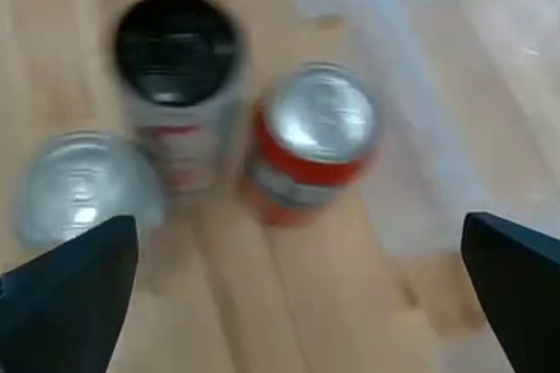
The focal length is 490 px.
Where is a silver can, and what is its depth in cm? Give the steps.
Location: (89, 183)
Endpoints: (19, 196), (156, 177)
Size in the image = sqrt((156 - 19)^2 + (196 - 177)^2) = 138 px
True size: about 5.6 cm
Depth = focal length * true size / size in the image = 490 * 5.6 / 138 = 19.9 cm
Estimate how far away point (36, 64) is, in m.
0.35
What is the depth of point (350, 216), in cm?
34.3
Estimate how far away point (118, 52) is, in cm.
19.1
